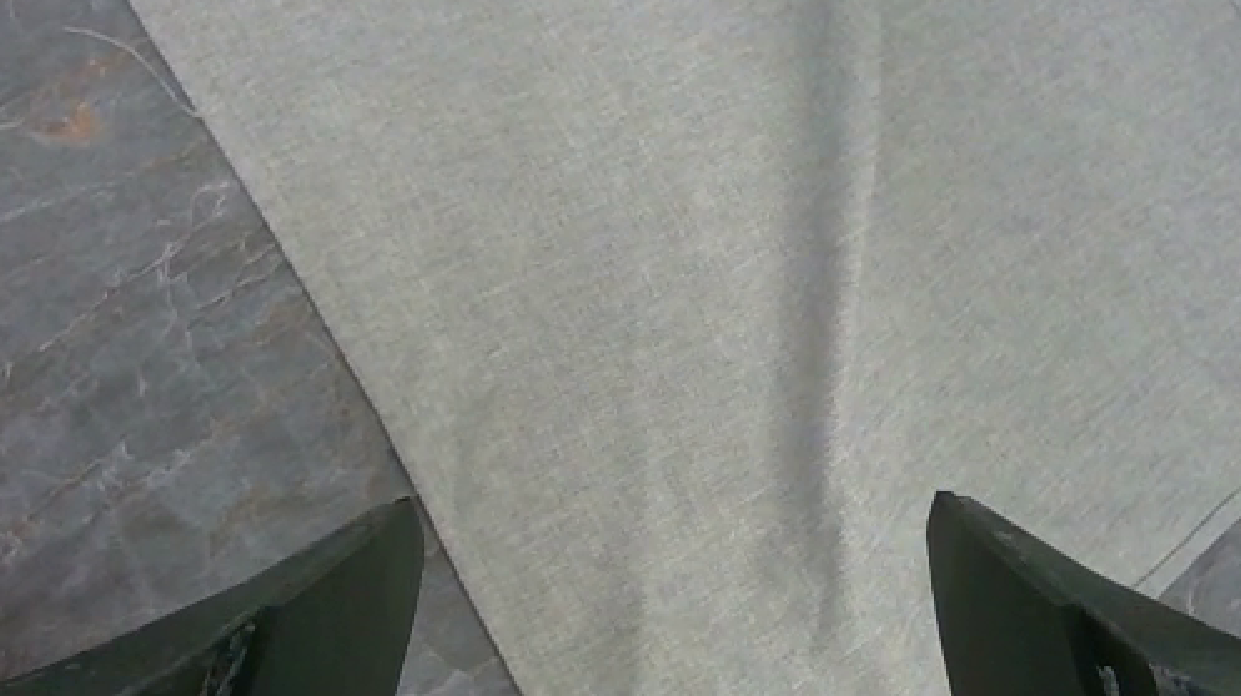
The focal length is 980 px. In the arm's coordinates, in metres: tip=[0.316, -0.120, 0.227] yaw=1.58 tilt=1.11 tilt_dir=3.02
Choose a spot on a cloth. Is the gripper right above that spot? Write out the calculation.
Cloth: pixel (755, 173)
Spot straight below the gripper: (531, 574)
Offset right in the picture ≈ 0.088 m
Offset up in the picture ≈ 0.164 m
Picture right, in the arm's axes = (cos(yaw), sin(yaw)) = (cos(1.58), sin(1.58)) = (-0.009, 1.000)
Picture up, in the arm's axes = (-sin(yaw), cos(yaw)) = (-1.000, -0.009)
Move = offset right * picture right + offset up * picture up = 0.088 * (-0.009, 1.000) + 0.164 * (-1.000, -0.009) = (-0.165, 0.087) m
Goal = tip + move = (0.316, -0.120) + (-0.165, 0.087) = (0.151, -0.033) m
Length of the move = sqrt((-0.165)^2 + 0.087^2) = 0.187 m
Lined up (within 0.02 m)? 0.187 >= 0.02, so no
